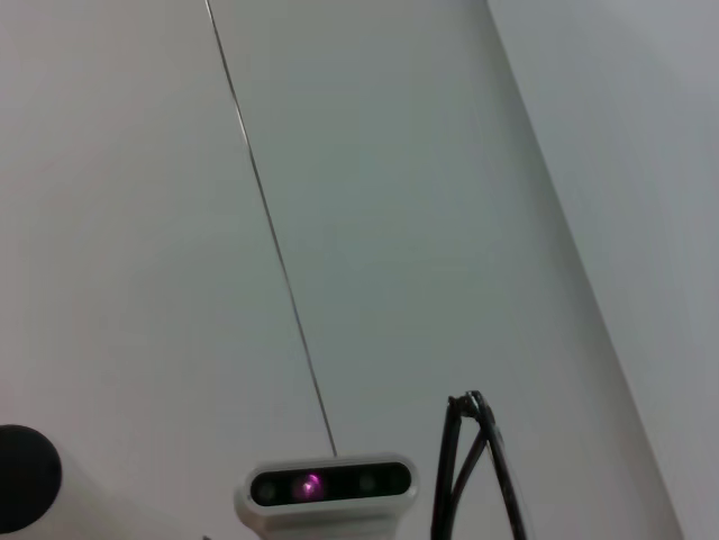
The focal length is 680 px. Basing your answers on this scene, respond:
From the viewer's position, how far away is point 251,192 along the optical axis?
704mm

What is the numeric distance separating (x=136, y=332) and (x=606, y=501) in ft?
1.66

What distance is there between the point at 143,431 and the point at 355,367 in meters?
0.21

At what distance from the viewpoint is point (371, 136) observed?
0.72 meters

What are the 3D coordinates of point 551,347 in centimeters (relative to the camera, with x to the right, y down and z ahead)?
(19.3, 7.9, 71.8)

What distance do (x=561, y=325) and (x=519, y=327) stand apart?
45mm

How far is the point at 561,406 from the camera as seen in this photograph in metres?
0.71

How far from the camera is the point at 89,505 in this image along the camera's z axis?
63.1cm

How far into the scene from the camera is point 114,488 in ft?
2.09

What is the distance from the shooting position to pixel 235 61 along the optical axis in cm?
71.5

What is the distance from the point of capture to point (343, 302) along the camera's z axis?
27.48 inches

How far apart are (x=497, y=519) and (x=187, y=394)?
33.3 centimetres

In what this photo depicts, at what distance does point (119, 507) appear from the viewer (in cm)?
63.6

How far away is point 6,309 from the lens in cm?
65.0

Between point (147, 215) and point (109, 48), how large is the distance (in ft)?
0.58

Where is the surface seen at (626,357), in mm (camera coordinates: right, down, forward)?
(268, 88, 709)

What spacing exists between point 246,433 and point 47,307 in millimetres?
226

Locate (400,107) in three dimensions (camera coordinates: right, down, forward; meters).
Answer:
(0.036, -0.176, 0.728)
